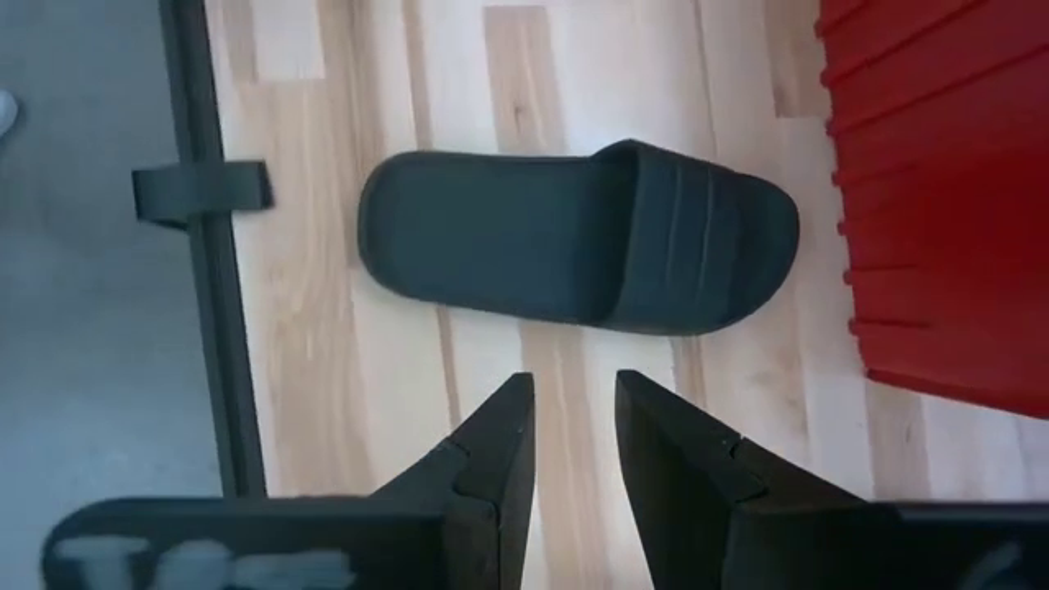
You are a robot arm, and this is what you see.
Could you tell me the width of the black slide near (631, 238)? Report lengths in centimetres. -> 8.7
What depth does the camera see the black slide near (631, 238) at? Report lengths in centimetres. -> 24.4
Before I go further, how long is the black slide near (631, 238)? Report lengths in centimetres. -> 23.7
